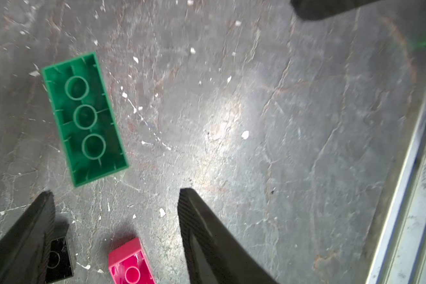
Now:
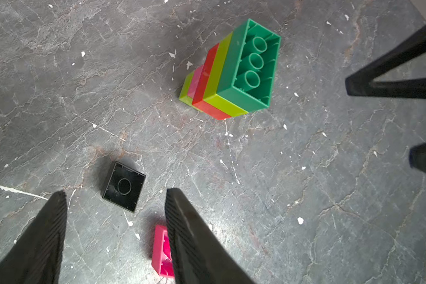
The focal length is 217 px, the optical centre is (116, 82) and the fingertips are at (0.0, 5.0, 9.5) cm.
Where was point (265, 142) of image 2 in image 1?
[179, 85]
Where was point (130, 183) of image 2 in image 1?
[57, 253]
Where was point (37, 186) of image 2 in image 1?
out of view
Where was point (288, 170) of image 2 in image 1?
[214, 95]
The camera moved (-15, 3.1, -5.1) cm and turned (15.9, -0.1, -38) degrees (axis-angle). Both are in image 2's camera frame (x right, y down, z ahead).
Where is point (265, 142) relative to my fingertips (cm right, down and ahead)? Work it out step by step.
Match in image 1: (179, 85)
Lens distortion: small
Without the rotation = (179, 85) rotated by (-15.9, 0.1, 38) degrees = (147, 185)
Shift in x = 147 - 265 = -118 px
Pixels from centre = 147 - 116 = 31 px
Depth = (focal length * move right - pixels from centre * move ahead) / shift = (217 * (-15) - 31 * (-5.1)) / (-118) = (-3255 - (-158.1)) / (-118) = -3096.9 / (-118) = 26.2 cm
Right of the camera ~ 18.0 cm
Down from the camera ~ 6.9 cm
Offset = (right, down, depth) - fingertips = (18.0, 6.9, 26.2) - (0.0, 5.0, 9.5) = (18.0, 1.9, 16.7) cm
Between the fingers? no
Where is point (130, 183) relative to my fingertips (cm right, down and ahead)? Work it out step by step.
Match in image 1: (57, 253)
Lens distortion: small
Without the rotation = (57, 253) rotated by (-15.9, 0.1, 38) degrees = (-99, 270)
Shift in x = -99 - 130 = -229 px
Pixels from centre = -99 - 116 = -215 px
Depth = (focal length * move right - pixels from centre * move ahead) / shift = (217 * (-15) - (-215) * (-5.1)) / (-229) = (-3255 - 1096.5) / (-229) = -4351.5 / (-229) = 19.0 cm
Right of the camera ~ 1.2 cm
Down from the camera ~ 8.3 cm
Offset = (right, down, depth) - fingertips = (1.2, 8.3, 19.0) - (0.0, 5.0, 9.5) = (1.2, 3.3, 9.5) cm
Between the fingers? no
